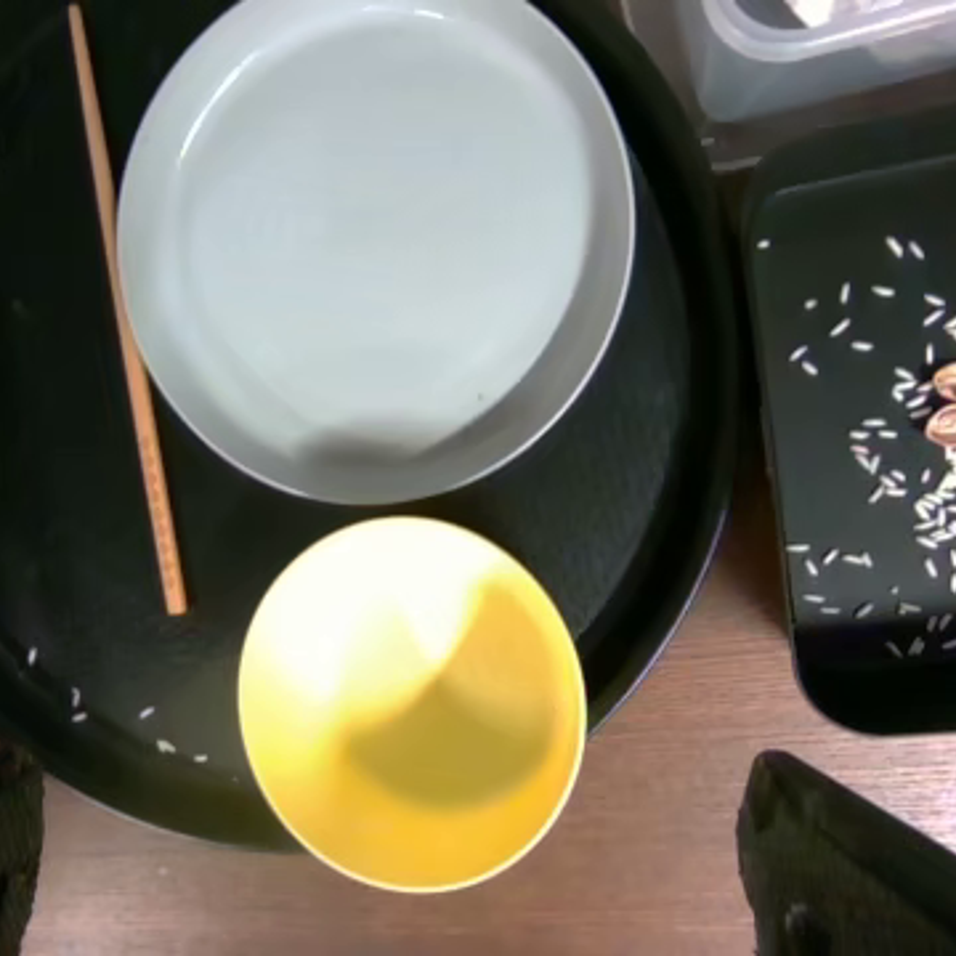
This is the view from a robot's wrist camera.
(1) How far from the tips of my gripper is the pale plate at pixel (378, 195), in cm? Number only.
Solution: 26.3
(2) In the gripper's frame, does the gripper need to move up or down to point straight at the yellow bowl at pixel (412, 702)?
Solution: down
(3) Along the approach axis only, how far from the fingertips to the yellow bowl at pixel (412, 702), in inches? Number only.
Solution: 7.4
